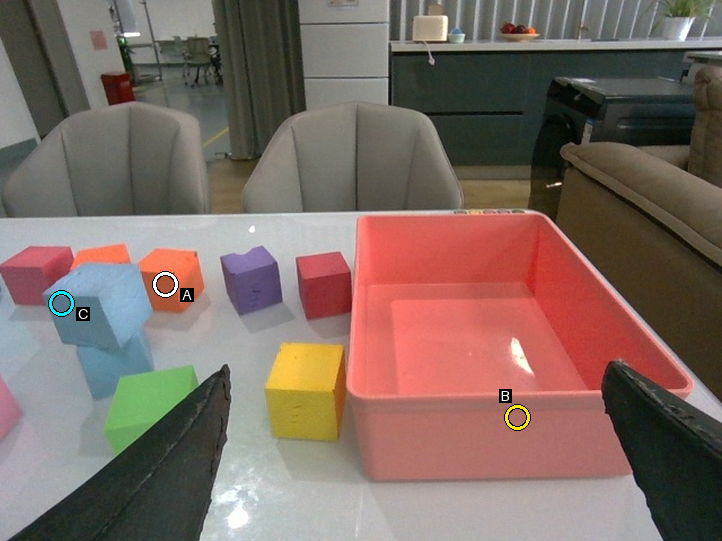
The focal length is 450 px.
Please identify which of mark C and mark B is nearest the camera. Mark B
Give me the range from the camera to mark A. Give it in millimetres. 560 mm
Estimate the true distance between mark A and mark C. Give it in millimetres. 168 mm
